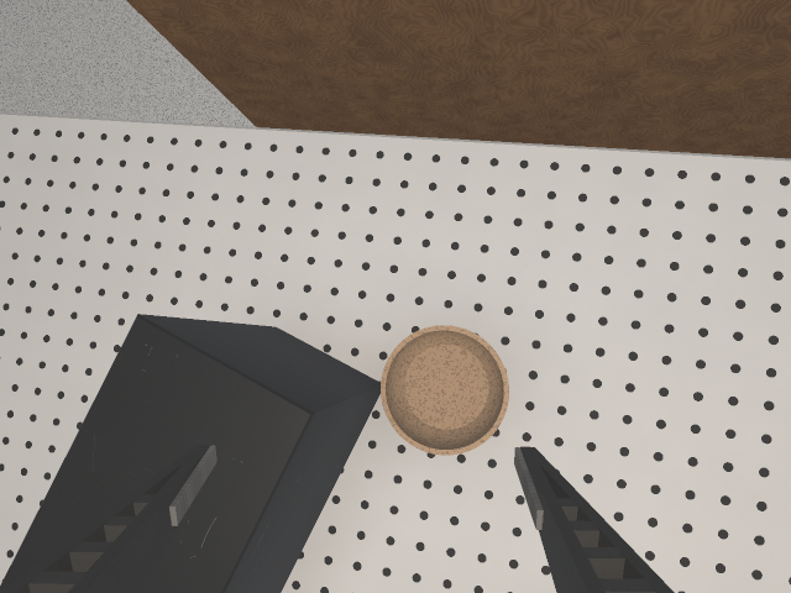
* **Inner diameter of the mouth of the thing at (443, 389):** 5.5 cm
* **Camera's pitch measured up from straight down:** 11 deg
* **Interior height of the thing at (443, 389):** 1.8 cm
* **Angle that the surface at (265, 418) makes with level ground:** 0 deg
